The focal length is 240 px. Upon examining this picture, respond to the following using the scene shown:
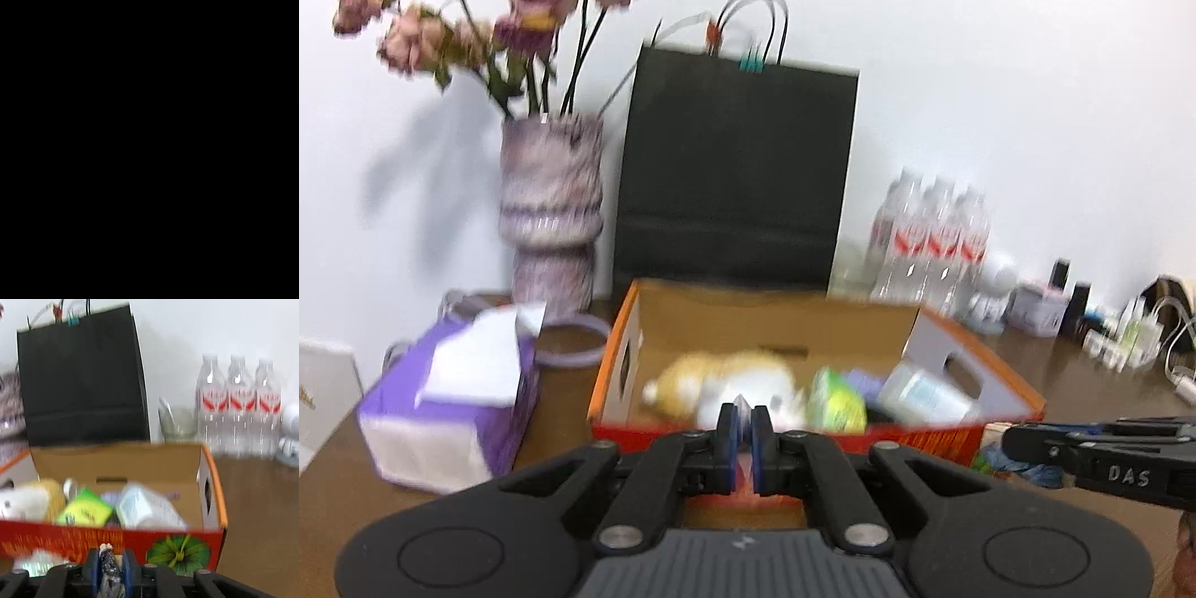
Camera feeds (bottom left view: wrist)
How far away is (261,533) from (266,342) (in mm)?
424

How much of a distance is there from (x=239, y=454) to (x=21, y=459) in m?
0.459

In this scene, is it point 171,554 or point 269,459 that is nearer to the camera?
point 171,554

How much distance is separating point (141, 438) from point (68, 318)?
0.282 meters

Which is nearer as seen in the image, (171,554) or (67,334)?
(171,554)

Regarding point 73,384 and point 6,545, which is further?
point 73,384

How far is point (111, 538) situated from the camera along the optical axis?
19.6 cm

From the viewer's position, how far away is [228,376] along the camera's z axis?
0.493m

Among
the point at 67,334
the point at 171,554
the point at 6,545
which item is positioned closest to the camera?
the point at 171,554

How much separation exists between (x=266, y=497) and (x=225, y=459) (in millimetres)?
166

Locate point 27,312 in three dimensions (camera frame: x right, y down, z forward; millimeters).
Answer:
(-282, -365, 495)

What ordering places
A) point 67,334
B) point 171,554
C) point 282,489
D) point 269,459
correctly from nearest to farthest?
point 171,554 < point 282,489 < point 67,334 < point 269,459

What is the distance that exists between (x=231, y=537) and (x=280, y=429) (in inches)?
13.13

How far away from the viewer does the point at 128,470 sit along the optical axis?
421mm

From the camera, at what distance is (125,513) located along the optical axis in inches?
9.61

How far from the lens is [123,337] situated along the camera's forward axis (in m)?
0.403

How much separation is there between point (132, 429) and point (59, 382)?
172mm

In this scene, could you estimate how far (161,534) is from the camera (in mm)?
189

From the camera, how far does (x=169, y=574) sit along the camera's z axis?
85 millimetres

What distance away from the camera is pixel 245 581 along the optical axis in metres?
0.206

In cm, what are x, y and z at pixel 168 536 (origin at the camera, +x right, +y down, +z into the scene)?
(1.7, 7.1, 18.9)

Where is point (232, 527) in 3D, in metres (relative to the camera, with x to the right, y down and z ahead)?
(0.112, 0.097, 0.295)

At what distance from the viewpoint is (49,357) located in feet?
1.423
